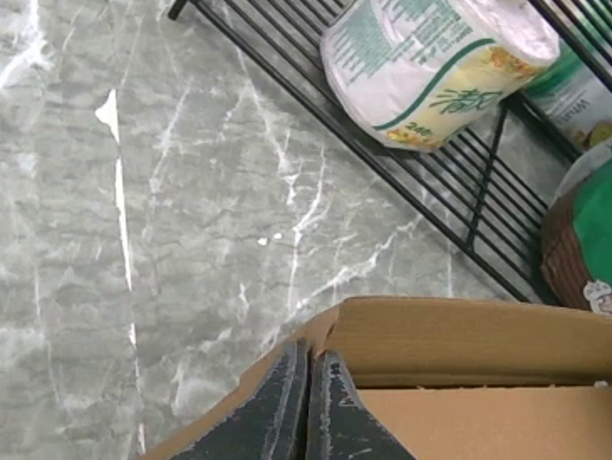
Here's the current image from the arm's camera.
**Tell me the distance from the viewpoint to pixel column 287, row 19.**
~40.4 cm.

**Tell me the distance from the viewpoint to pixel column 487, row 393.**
~22.1 cm.

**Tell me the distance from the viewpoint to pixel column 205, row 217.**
~31.0 cm.

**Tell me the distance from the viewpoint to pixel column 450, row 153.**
~44.1 cm.

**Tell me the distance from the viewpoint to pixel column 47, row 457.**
~22.4 cm.

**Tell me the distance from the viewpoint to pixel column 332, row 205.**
~36.3 cm.

